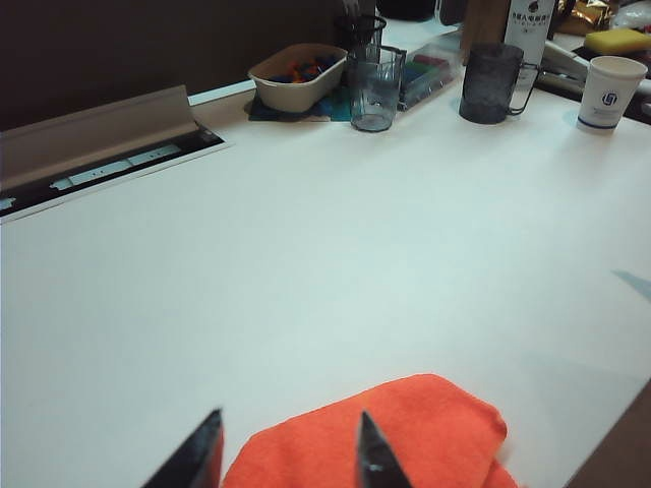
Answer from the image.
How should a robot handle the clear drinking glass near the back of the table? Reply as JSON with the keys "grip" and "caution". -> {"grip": "hold it gently around the sides and keep it upright", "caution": "it may be breakable, so avoid squeezing hard or knocking it against the items beside it"}
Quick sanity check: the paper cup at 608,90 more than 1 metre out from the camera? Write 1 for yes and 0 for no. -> 0
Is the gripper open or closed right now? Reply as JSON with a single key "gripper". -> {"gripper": "open"}
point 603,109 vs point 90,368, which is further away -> point 603,109
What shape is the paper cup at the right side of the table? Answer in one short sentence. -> It is a round cup that tapers, wider at the rim than at the base.
